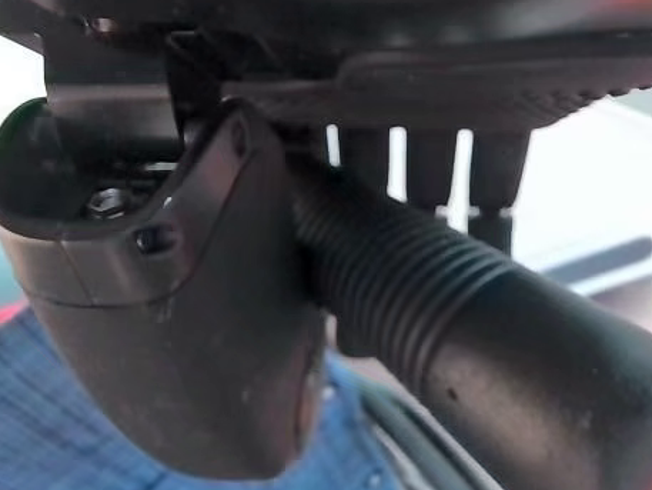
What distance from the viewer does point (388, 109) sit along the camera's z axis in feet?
0.250

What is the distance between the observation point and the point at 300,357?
0.091 meters

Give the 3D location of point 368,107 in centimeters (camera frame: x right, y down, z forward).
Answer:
(0.8, -2.4, 7.6)

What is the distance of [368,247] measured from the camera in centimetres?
8.3

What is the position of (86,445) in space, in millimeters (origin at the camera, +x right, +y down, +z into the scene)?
(-74, 63, 141)

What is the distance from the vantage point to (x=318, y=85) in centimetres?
6.9

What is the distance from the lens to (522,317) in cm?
6.5

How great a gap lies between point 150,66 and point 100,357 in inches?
1.71

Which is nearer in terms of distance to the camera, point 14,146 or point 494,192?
point 14,146

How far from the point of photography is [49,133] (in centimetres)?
7.2

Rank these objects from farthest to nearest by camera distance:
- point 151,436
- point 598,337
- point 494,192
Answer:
point 494,192
point 151,436
point 598,337

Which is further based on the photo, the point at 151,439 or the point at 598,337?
the point at 151,439

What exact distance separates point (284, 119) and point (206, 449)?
0.214 ft

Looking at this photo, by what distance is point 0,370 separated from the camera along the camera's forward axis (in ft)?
0.430

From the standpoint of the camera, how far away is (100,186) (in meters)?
0.068

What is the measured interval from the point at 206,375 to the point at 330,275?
0.029 m

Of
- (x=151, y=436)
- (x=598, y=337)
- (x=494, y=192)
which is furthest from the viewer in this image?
(x=494, y=192)

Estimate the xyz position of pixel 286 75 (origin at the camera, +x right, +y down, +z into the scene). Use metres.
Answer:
(-0.006, -0.026, 0.069)

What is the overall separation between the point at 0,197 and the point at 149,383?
0.033 m

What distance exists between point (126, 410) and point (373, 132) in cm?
7.9

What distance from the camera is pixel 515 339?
63 mm

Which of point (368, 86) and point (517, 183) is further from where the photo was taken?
point (517, 183)

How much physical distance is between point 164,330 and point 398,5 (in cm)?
5.4
